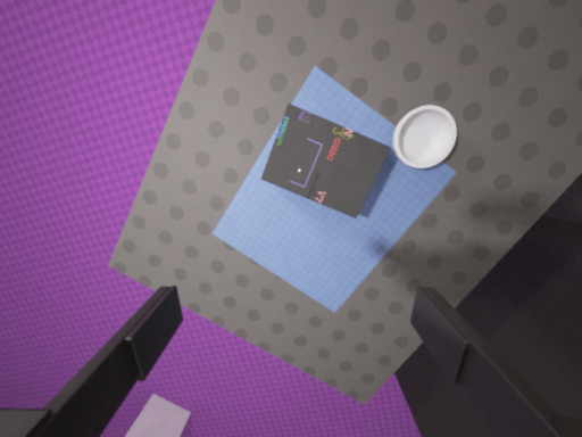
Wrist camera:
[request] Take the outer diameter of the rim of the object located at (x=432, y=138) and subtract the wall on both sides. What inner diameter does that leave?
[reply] 73 mm
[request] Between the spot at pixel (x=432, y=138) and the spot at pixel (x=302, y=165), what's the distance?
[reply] 203 mm
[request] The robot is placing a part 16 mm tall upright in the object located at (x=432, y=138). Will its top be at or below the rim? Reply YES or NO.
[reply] YES
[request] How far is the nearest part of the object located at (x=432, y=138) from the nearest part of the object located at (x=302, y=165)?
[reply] 12 mm
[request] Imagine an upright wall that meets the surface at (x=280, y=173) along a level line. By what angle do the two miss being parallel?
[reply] 90 deg
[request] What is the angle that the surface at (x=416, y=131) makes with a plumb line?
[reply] 88 deg
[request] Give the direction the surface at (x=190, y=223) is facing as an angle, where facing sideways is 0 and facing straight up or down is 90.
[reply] 90 deg
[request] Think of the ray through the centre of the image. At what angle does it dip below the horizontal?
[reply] 76 deg
